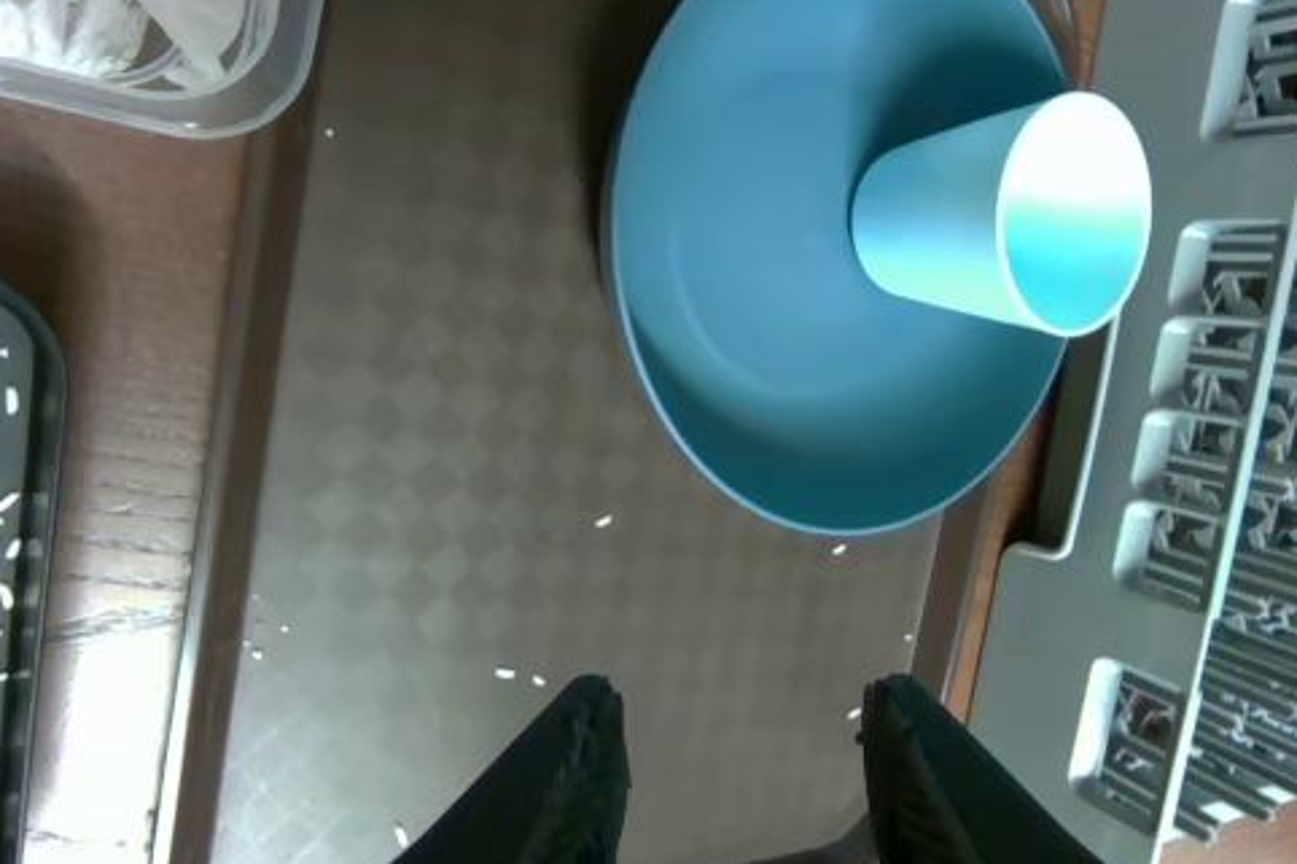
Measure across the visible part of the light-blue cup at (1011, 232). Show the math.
Actual span ≈ 9.8 cm
Endpoints: (872, 276), (1149, 190)
Apparent span = √((1149 - 872)² + (276 - 190)²) = 290 px
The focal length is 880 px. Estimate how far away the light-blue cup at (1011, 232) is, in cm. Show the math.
Depth = focal length × actual span / apparent span = 880 × 9.8 / 290 = 29.7 cm
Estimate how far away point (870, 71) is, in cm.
32.3
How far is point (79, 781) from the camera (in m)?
0.234
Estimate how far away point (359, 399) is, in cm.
25.4
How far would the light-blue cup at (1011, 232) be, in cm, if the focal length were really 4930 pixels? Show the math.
Depth = focal length × actual span / apparent span = 4930 × 9.8 / 290 = 166.6 cm
